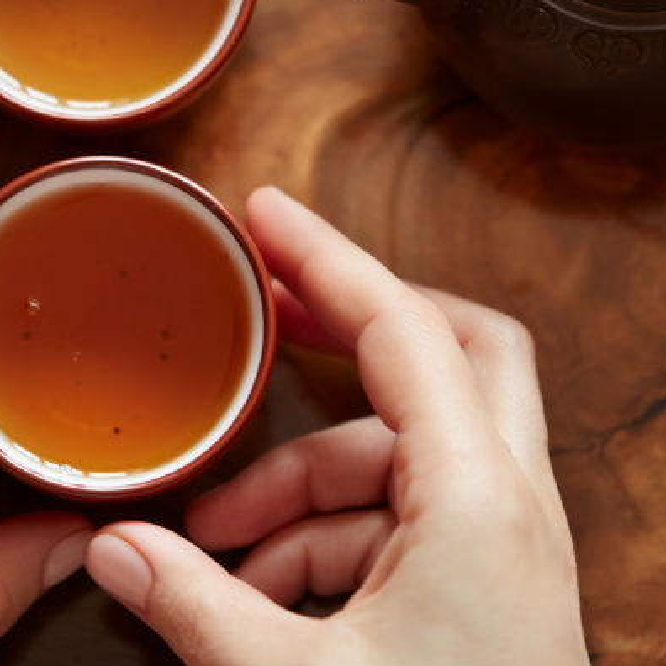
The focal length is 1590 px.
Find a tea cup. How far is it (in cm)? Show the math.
Position in the image: (101, 328)
Edges: (12, 184), (195, 473)
Size in pixels = sqrt((195 - 12)^2 + (473 - 184)^2) = 342 px
Physical size ≈ 6.9 cm
Depth = focal length * physical size / size in pixels = 1590 * 6.9 / 342 = 32.1 cm
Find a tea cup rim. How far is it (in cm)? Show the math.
Position in the image: (110, 480)
Edges: (76, 496), (148, 162)
Size in pixels = sqrt((148 - 76)^2 + (496 - 162)^2) = 342 px
Physical size ≈ 6.6 cm
Depth = focal length * physical size / size in pixels = 1590 * 6.6 / 342 = 30.7 cm
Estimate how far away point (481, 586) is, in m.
0.270
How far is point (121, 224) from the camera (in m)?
0.323
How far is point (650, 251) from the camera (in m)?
0.346
